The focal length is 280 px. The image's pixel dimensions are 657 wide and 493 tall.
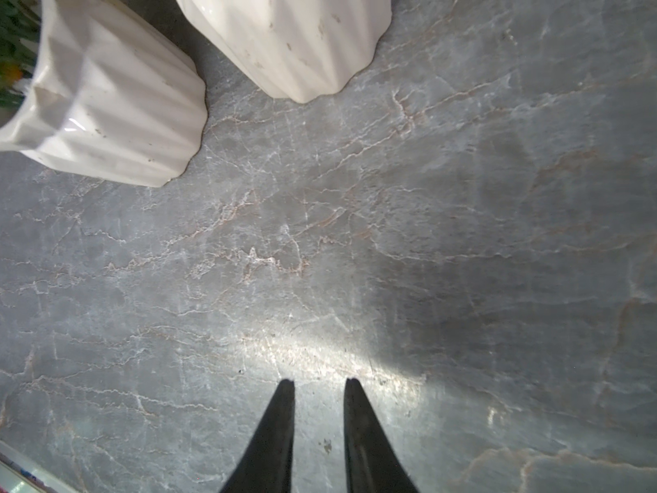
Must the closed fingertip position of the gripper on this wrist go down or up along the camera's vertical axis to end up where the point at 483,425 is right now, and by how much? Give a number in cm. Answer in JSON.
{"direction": "down", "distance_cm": 2.6}

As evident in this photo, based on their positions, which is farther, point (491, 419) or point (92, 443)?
point (92, 443)

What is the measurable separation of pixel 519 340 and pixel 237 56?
170 millimetres

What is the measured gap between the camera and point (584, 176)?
117mm

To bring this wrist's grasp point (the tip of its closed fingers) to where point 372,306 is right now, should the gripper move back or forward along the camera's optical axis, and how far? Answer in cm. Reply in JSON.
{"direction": "forward", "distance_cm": 4.7}

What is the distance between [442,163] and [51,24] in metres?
0.170

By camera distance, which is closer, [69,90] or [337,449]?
[69,90]

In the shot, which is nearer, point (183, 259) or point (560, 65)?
point (560, 65)

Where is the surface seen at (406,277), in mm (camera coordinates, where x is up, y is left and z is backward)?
(-14, -38, -138)

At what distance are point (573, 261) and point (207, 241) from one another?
0.187 m

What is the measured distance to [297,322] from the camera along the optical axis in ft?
0.512

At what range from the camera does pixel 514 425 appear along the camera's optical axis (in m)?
0.126

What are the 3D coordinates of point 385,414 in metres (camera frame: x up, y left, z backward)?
(-0.079, -0.028, -0.142)

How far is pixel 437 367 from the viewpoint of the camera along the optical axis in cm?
13.5

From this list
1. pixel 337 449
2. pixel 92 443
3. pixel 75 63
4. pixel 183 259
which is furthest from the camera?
pixel 92 443

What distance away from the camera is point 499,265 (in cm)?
12.7

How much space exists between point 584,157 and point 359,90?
0.333ft

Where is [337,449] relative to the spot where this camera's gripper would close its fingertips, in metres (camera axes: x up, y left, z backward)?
(-0.052, -0.008, -0.054)

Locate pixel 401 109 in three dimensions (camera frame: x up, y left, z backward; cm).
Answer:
(6.4, -3.6, -13.8)

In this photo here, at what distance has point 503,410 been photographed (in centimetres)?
12.7

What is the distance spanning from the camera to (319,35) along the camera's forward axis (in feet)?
0.356

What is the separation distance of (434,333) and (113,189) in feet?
0.777

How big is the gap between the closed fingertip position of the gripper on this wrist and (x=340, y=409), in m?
0.063

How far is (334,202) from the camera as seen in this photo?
0.149 meters

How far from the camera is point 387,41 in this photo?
14.0cm

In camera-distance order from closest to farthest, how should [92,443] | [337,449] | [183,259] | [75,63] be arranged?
[75,63]
[337,449]
[183,259]
[92,443]

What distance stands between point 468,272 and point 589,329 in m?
0.048
